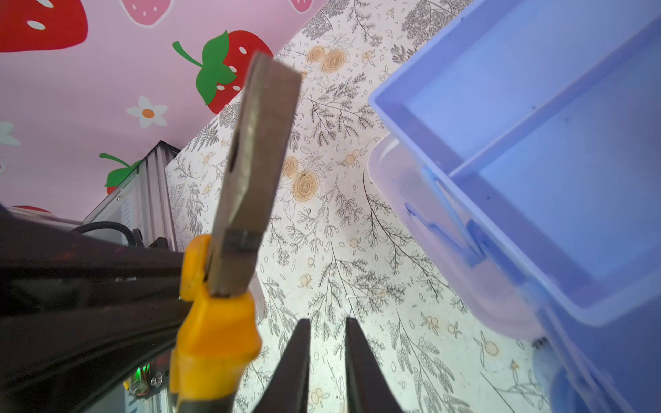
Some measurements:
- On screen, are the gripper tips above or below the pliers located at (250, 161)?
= below
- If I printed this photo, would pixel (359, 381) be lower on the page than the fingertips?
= yes
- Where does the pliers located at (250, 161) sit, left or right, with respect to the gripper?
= left
